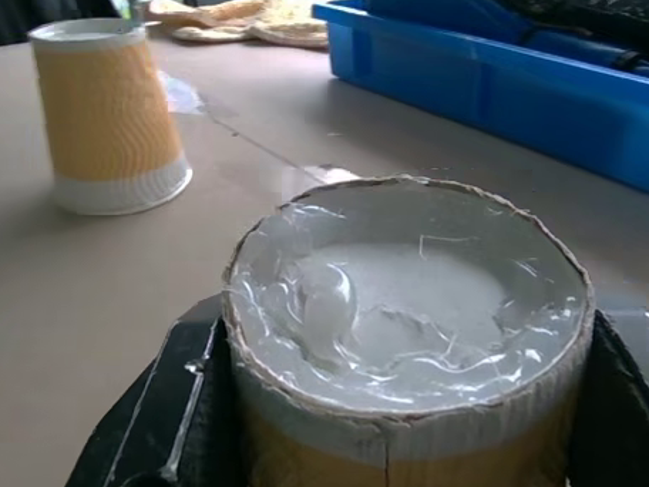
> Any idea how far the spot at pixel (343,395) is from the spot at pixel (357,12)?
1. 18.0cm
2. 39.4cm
2.
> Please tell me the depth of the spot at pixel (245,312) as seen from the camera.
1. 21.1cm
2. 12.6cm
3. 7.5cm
3.
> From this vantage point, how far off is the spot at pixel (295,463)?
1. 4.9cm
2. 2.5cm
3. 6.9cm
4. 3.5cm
3.
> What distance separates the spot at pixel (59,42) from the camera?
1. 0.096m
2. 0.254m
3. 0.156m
2.
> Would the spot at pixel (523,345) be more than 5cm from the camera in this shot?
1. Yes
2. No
1.
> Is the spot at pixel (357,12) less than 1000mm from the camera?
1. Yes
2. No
1.
